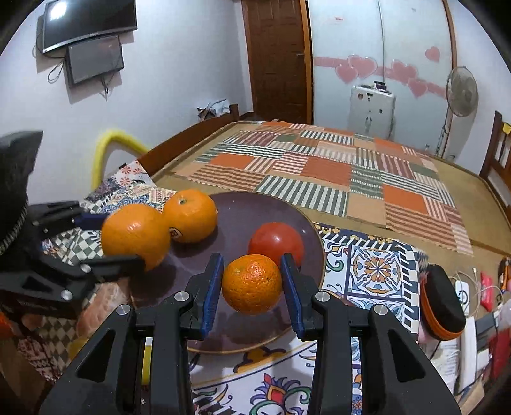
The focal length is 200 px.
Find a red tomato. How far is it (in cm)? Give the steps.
Position in the image: (274, 239)
Edge pixels: (254, 233), (303, 253)
Apparent size = √((303 − 254)² + (253 − 233)²) = 53 px
True size ≈ 4.4 cm
Distance from the camera = focal length × true size ÷ apparent size = 200 × 4.4 ÷ 53 = 16.6 cm
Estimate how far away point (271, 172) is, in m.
0.700
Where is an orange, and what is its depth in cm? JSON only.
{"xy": [251, 280], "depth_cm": 9.8}
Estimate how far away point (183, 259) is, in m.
0.200
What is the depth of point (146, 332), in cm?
6.0
